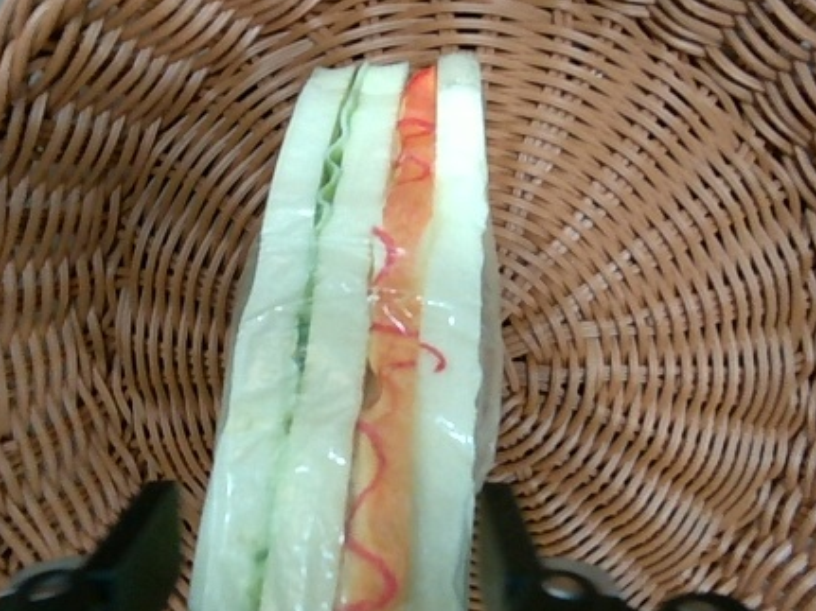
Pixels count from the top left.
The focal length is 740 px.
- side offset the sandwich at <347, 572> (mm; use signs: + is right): +5
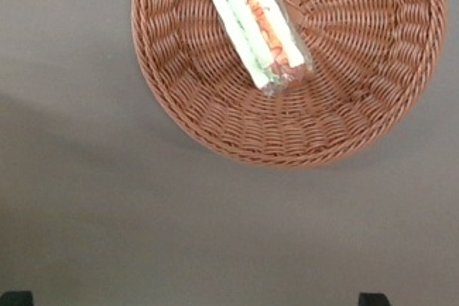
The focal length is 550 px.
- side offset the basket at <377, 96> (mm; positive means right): +152
